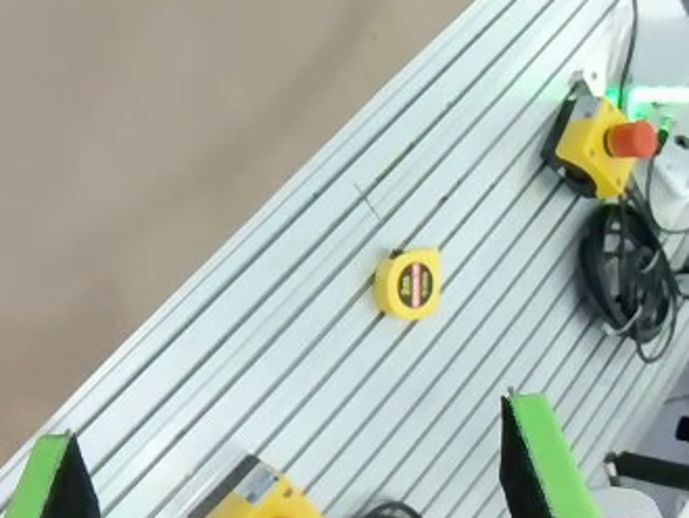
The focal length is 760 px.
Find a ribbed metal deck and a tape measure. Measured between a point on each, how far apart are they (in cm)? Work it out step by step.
Ribbed metal deck: pixel (274, 362), depth ≈ 59.9 cm
Tape measure: pixel (410, 274), depth ≈ 63.9 cm
Difference in the image plane ≈ 13.3 cm
Depth difference = 63.9 - 59.9 = 4.0 cm
Straight-line distance = sqrt(difference in the image plane^2 + depth difference^2) = sqrt(13.3^2 + 4.0^2) = 13.9 cm
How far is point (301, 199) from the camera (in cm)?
60.9
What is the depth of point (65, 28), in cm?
37.5
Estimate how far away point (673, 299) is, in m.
0.817
